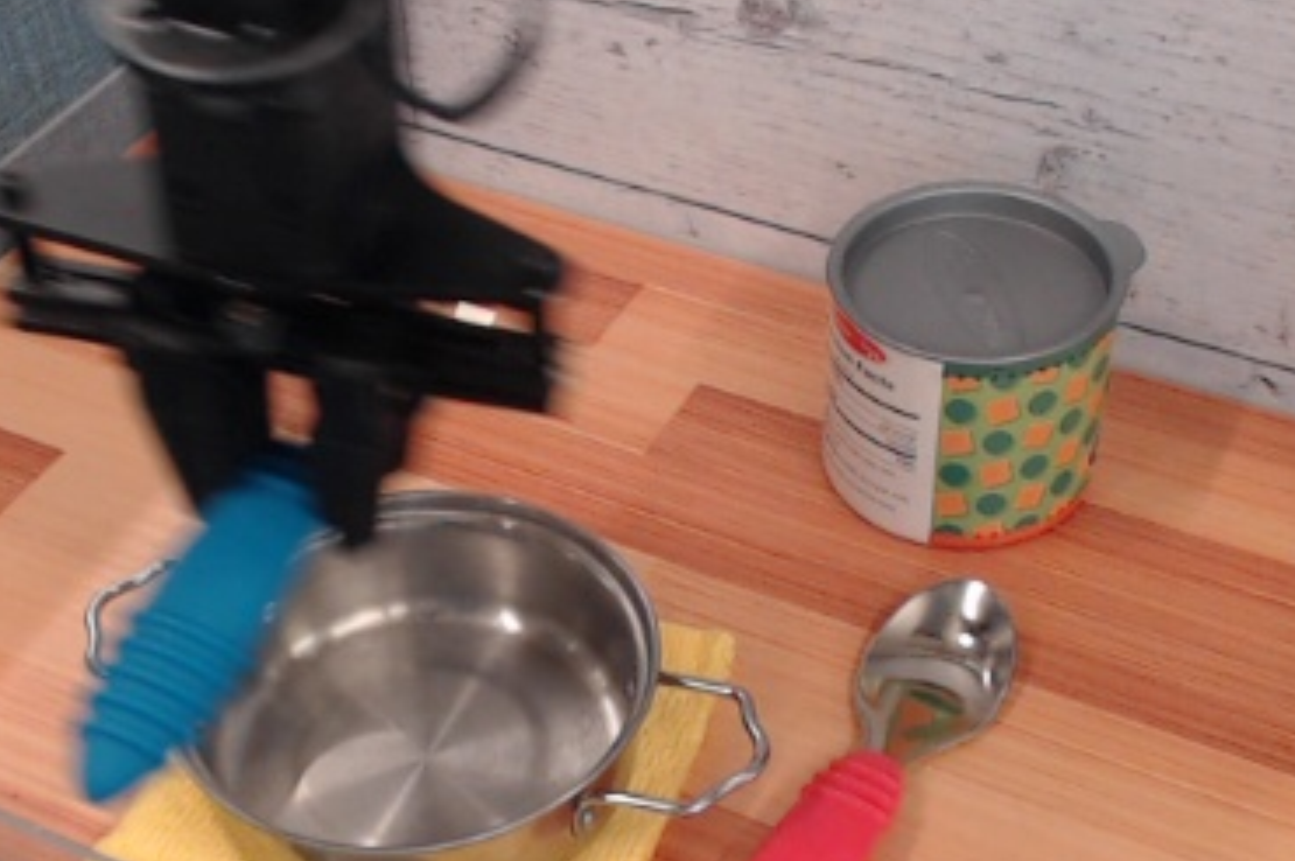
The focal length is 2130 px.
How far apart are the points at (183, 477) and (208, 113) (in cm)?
8.3
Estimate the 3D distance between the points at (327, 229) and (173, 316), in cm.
3.7
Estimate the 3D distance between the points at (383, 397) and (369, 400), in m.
0.003
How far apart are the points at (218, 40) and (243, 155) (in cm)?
2.2
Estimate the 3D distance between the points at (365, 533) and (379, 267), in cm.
6.0
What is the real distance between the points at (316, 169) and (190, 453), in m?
0.071
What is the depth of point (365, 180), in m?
0.362
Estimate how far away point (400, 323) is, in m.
0.363
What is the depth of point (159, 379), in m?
0.370
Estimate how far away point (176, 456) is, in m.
0.386
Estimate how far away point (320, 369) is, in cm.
36.1
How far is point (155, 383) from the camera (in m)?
0.371
